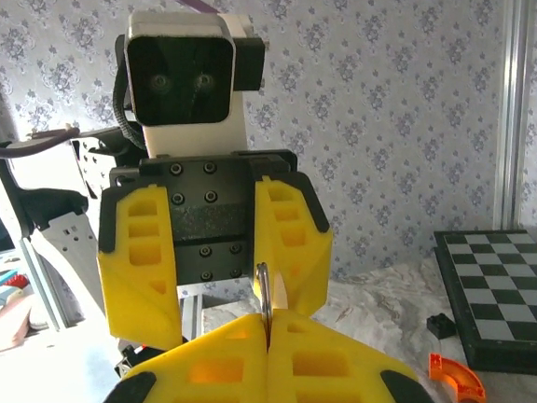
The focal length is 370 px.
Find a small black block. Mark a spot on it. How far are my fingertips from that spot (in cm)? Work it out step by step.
Where the fingertips would meet: at (267, 331), depth ≈ 9.3 cm
Small black block: at (441, 326), depth ≈ 57.9 cm
Forward = object depth − fingertip depth = 57.9 − 9.3 = 48.6 cm
Right of the fingertips ≈ 28.4 cm
Down from the fingertips ≈ 17.7 cm
Distance = √(forward² + right² + down²) = √(48.6² + 28.4² + 17.7²) = 59.0 cm
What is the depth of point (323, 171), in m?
0.763
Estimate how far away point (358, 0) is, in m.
0.674
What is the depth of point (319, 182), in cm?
76.8
